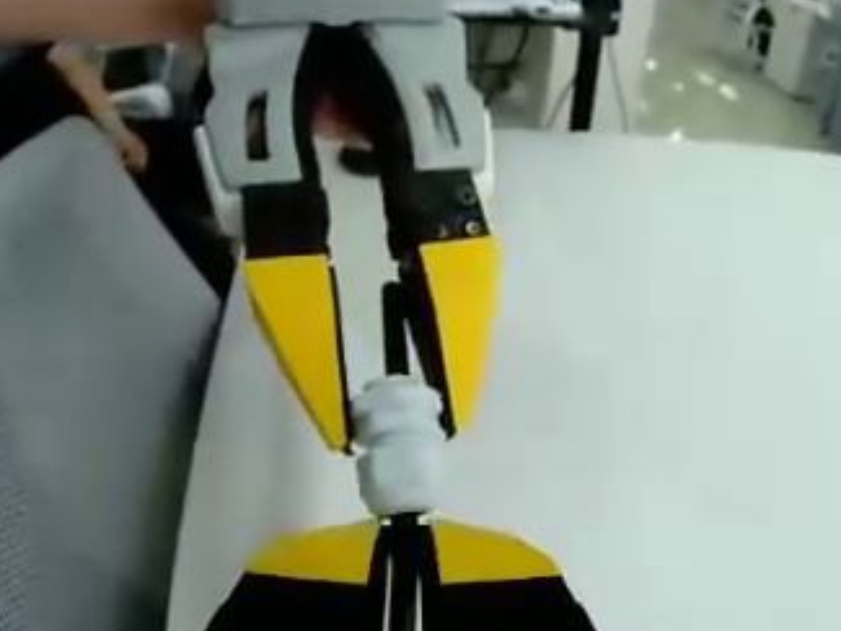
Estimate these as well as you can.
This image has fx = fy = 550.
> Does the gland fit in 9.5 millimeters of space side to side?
No.
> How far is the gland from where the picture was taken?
The range from the camera to the gland is 119 millimeters.
